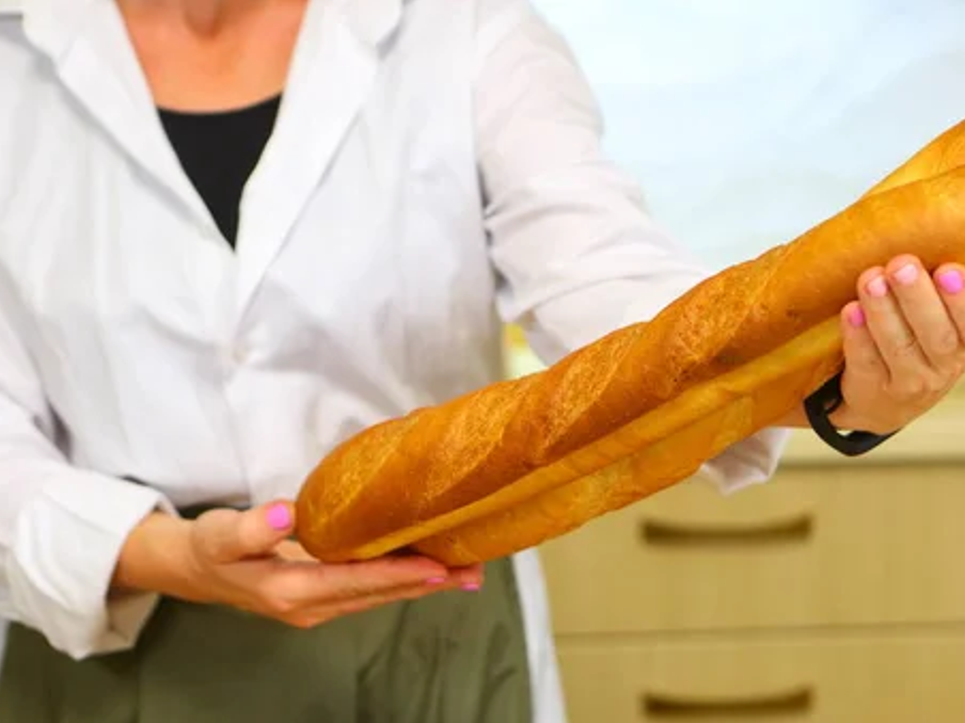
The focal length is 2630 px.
Query: So how far away from us is the cabinet drawer seen at <820, 553> in this picture? Tell me briefly.
Result: The cabinet drawer seen at <820, 553> is at a depth of 2.51 m.
Query: The black wristwatch is how far from the camera? Tell me briefly.
Result: Along the camera's viewing axis, the black wristwatch is 1.35 m out.
Query: Distance to pixel <246, 171> exceeds distance to the baguette seen at <675, 370> by how much? Tell me briefly.
Result: In this image, pixel <246, 171> is behind the baguette seen at <675, 370> by roughly 0.43 m.
Query: Range to pixel <603, 184>? Tell me briefly.
Result: Relative to the camera, pixel <603, 184> sits at a depth of 1.62 m.
